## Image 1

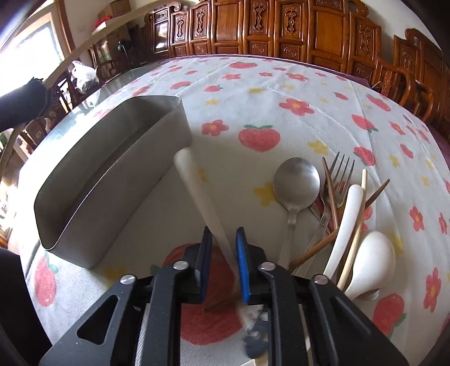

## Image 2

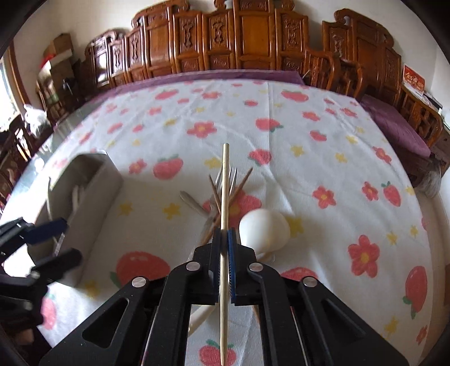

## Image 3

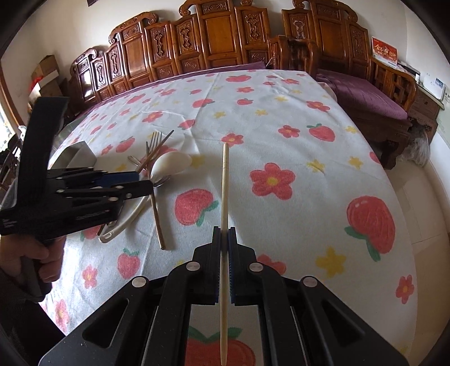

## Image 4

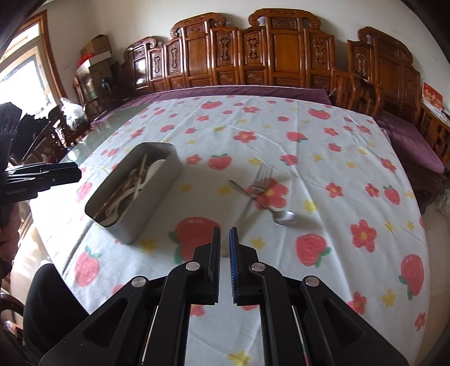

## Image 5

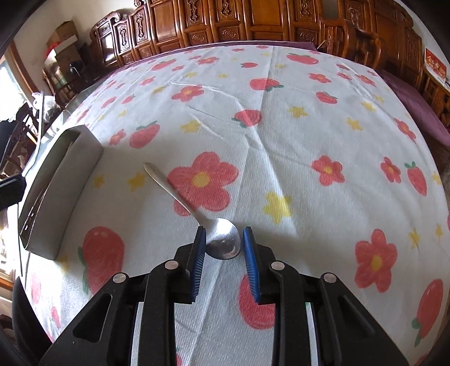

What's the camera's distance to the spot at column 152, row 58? 0.910 m.
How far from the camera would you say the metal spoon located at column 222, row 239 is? 0.123 m.
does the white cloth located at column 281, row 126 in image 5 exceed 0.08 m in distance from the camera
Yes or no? Yes.
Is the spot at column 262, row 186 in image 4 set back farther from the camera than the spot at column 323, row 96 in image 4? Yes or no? No.
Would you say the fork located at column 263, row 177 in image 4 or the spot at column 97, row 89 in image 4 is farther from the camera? The spot at column 97, row 89 in image 4.
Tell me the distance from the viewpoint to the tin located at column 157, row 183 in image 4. 0.287 m.
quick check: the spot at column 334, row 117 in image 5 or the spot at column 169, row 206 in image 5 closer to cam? The spot at column 169, row 206 in image 5.
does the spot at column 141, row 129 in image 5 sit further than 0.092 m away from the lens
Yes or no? Yes.
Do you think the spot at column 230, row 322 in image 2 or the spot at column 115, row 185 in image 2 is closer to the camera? The spot at column 230, row 322 in image 2.
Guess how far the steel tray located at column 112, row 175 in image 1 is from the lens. 0.116 m.
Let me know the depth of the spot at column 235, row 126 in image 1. 0.213 m.
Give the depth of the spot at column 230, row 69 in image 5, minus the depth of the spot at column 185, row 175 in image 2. 0.037 m.
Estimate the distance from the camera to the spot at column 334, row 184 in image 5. 0.136 m.
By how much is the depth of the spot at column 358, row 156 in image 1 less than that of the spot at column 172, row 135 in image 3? 0.135 m.
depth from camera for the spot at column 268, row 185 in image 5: 0.147 m.
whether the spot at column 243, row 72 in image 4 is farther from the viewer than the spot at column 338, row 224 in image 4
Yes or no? Yes.
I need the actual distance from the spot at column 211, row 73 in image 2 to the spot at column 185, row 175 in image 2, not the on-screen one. 0.954 m.
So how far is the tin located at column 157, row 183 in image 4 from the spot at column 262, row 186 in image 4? 0.182 m.
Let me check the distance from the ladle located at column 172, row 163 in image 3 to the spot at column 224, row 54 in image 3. 1.160 m.
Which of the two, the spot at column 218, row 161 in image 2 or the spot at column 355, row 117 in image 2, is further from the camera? The spot at column 355, row 117 in image 2.
